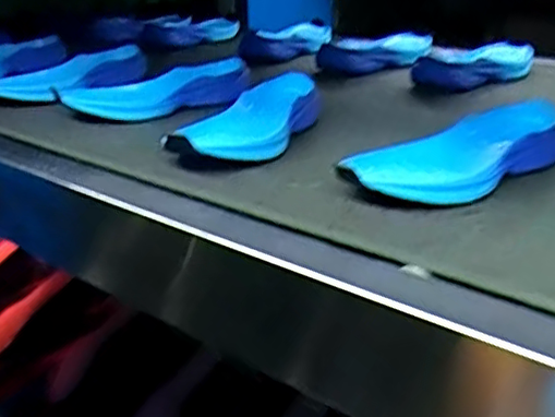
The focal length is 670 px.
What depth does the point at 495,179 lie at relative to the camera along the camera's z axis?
54.4 centimetres

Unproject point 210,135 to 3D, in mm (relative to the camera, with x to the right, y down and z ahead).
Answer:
(-61, -67, 613)

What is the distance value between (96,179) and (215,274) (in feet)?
2.179

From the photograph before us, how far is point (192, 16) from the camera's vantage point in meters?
1.325

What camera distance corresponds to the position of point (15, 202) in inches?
24.27

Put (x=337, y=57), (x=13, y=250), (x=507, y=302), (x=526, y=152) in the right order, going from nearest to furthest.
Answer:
(x=507, y=302) < (x=526, y=152) < (x=337, y=57) < (x=13, y=250)

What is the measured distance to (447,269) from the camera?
43.5 cm

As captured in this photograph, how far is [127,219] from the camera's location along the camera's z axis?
112.4cm

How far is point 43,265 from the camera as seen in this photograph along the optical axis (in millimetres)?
1121

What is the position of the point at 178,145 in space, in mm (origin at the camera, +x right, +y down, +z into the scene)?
(-88, -56, 590)

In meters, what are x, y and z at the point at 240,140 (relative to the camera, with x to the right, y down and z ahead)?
(-0.035, -0.064, 0.622)

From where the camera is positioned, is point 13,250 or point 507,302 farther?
point 13,250

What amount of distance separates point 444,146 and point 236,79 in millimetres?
335

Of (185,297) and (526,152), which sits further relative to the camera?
(185,297)

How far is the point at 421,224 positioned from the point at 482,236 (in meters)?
0.044

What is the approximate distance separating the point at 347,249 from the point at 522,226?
0.140 meters

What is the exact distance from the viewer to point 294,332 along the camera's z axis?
61.2cm

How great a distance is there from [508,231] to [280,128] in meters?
0.257

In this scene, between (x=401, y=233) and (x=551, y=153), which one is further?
(x=551, y=153)

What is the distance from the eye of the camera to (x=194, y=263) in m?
1.212

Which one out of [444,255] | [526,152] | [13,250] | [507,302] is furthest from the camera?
[13,250]

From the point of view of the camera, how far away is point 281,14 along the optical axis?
1457mm

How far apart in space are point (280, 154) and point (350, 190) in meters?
0.114
